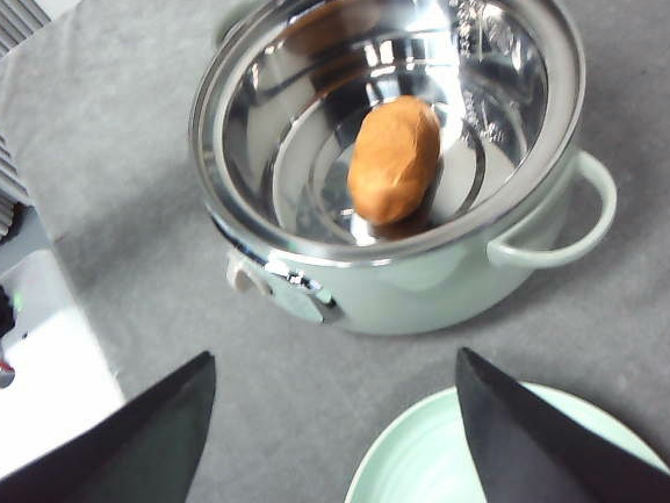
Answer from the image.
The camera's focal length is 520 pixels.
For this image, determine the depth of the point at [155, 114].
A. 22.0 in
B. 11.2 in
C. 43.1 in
A
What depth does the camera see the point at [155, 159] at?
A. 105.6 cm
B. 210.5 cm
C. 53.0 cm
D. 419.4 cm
C
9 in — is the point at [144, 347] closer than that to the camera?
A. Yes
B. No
B
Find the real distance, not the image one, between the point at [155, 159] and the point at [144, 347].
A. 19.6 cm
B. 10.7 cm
A
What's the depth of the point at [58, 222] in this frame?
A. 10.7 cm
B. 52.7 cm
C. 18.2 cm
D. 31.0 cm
B
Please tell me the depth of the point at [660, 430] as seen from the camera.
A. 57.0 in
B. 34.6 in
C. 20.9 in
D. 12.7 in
D
